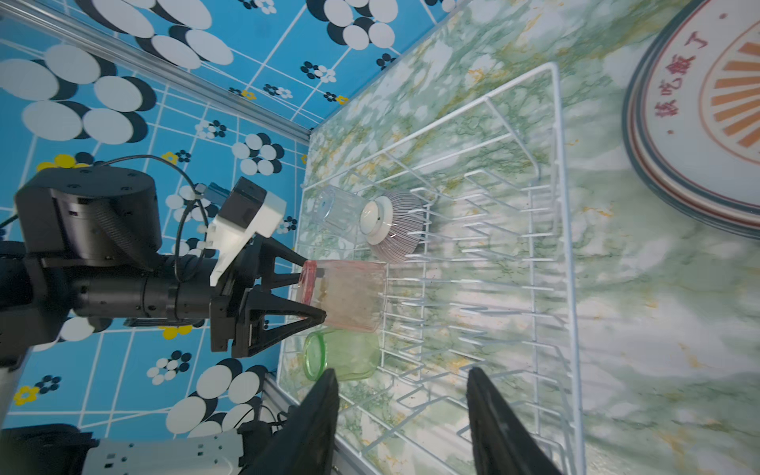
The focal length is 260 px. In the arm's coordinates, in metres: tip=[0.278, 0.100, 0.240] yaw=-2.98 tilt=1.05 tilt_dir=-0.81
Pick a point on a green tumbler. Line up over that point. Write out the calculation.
Green tumbler: at (344, 350)
Going straight down, the gripper lands at: (572, 345)
Error right in the picture ≈ -0.267 m
Error up in the picture ≈ -0.012 m
Picture right, in the arm's axes = (cos(yaw), sin(yaw)) = (cos(-2.98), sin(-2.98)) = (-0.987, -0.161)
Picture up, in the arm's axes = (-sin(yaw), cos(yaw)) = (0.161, -0.987)
Move = error right · picture right + error up · picture up = -0.267 · (-0.987, -0.161) + (-0.012) · (0.161, -0.987) = (0.262, 0.055) m
New position = tip + move = (0.278, 0.100) + (0.262, 0.055) = (0.540, 0.155) m
Length of the move = √(0.262² + 0.055²) = 0.268 m
Lined up before moving (within 0.02 m)? 0.268 ≥ 0.02, so no
